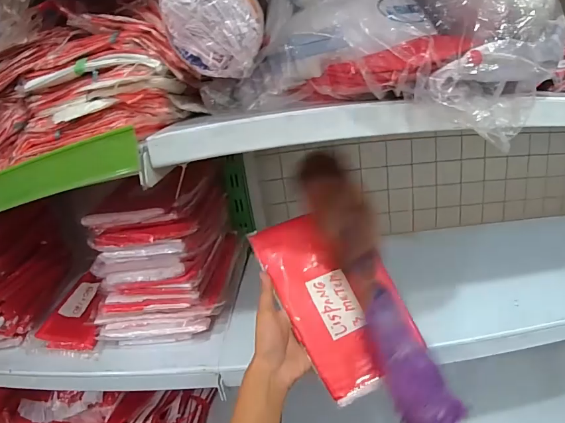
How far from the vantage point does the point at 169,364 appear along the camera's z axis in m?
0.553

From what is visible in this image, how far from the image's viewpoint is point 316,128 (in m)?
0.371

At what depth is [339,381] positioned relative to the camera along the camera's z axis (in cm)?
43.9

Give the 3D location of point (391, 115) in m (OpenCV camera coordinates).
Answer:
(0.097, -0.090, 0.359)

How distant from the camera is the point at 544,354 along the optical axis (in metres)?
0.784

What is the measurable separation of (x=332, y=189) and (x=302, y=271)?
0.106 metres

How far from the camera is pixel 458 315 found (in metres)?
0.516

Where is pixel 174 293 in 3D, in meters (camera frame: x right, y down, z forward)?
(-0.158, 0.112, 0.563)

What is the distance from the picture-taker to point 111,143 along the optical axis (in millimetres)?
382

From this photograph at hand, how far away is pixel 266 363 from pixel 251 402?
48 mm

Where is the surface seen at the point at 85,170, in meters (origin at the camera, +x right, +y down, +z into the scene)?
(-0.213, -0.046, 0.398)

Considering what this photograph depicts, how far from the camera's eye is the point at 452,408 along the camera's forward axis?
1.218ft

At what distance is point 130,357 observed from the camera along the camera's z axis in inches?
22.23

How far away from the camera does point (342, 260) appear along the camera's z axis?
0.461 metres
